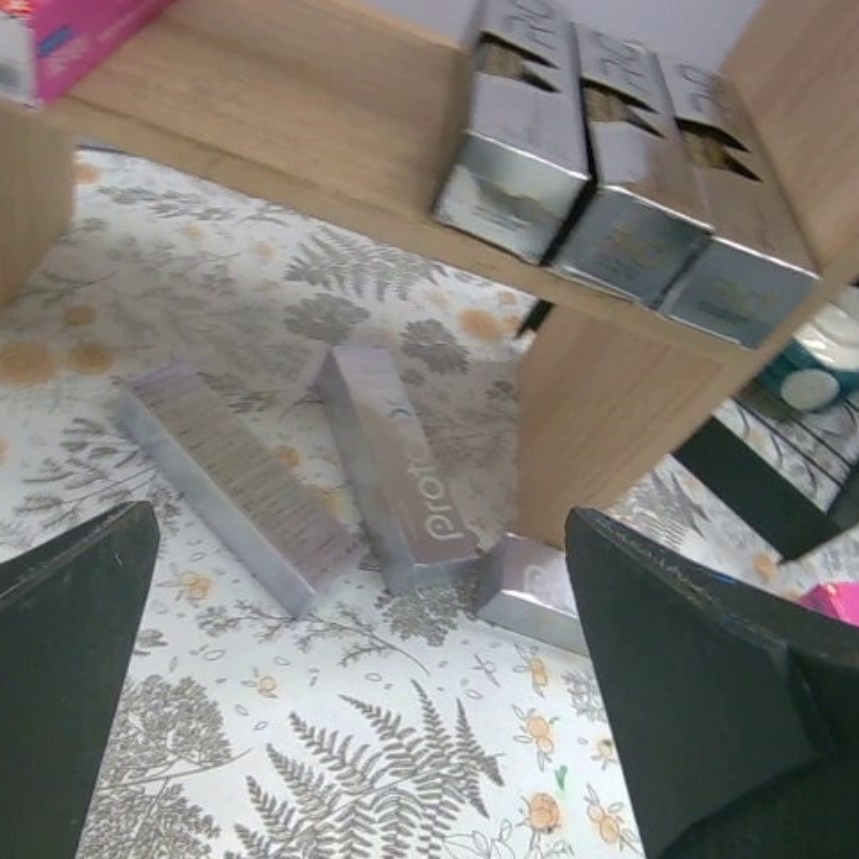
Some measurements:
- In a per-half count of items, which half's total, right or left, does the silver toothpaste box seen at (756, 272) add to? Answer in JSON.
- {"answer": "right"}
- Dragging the silver toothpaste box seen at (756, 272) to the left in the image: toward the centre or away from the centre? Answer in JSON.
- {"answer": "toward the centre"}
- Hit the pink Curaprox toothpaste box seen at (24, 49) sideways toward the nearest side edge of the frame. Which way is that, left or right? Answer in JSON.
- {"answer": "left"}
